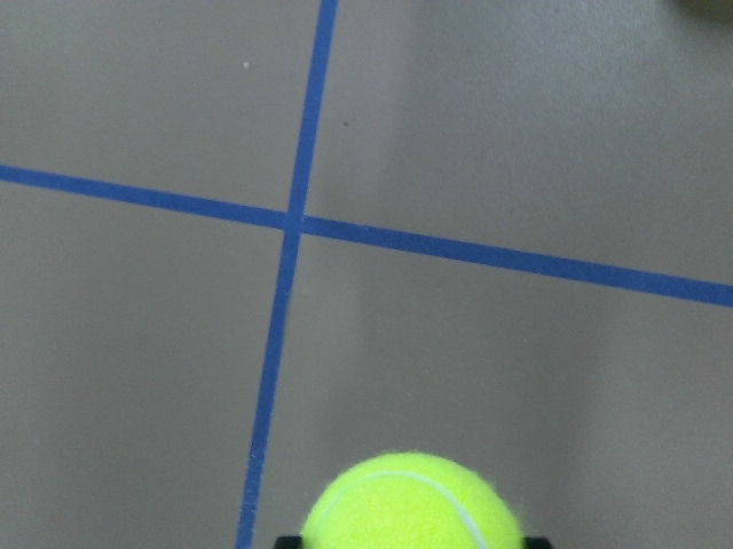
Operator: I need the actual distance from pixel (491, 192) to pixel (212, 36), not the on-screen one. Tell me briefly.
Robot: About 18.6 cm.
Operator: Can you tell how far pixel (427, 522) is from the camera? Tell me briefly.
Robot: Depth: 13.4 cm.
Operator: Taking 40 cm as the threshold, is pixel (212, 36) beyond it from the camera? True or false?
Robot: false
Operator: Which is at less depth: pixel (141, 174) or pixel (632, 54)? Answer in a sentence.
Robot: It looks like pixel (632, 54) is nearer.
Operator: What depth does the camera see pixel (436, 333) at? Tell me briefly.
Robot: Estimated at 28.2 cm.
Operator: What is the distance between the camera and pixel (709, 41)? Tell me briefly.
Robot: 25.1 cm, roughly.
